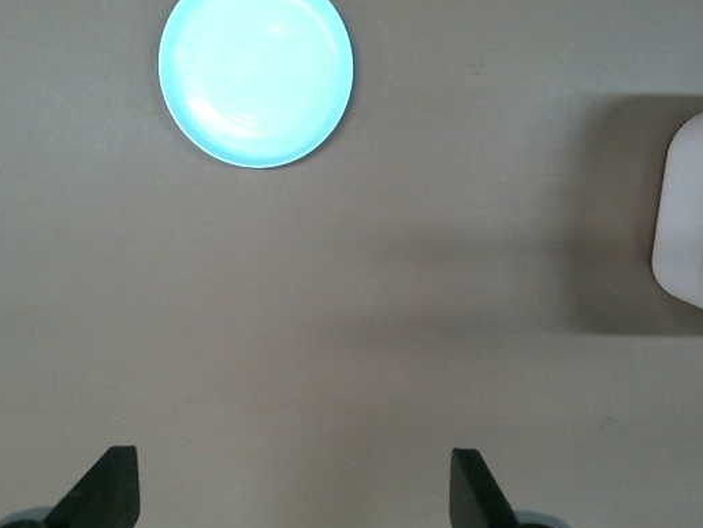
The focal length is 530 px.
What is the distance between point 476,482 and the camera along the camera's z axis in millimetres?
130

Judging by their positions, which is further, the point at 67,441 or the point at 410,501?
the point at 410,501

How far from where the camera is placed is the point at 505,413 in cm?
61.2

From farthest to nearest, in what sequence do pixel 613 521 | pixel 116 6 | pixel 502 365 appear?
pixel 613 521, pixel 502 365, pixel 116 6

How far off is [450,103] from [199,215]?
11.07 inches

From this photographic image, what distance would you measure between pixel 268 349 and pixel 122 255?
18.4 centimetres

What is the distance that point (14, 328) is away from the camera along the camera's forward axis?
546mm

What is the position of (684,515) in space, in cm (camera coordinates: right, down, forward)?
(40.9, 30.9, 65.7)

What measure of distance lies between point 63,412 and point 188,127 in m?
0.342

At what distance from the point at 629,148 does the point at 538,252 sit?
0.142 meters

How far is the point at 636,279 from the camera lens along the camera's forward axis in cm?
59.7

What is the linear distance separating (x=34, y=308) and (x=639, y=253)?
655mm

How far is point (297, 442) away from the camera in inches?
23.48

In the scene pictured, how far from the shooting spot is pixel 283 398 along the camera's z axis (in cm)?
58.6

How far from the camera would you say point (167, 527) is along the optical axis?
0.602 m

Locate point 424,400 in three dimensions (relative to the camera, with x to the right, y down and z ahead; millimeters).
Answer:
(82, 154, 601)

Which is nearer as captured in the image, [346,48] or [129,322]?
[346,48]

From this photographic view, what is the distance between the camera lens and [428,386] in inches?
23.56

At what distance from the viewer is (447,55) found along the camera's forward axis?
53.7 cm

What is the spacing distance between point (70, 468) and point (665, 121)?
751 millimetres

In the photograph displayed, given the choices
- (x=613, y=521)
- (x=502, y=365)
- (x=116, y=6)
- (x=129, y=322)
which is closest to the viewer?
(x=116, y=6)

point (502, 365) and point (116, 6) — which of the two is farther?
point (502, 365)

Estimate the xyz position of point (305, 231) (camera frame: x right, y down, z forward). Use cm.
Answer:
(-4.8, -3.3, 55.5)
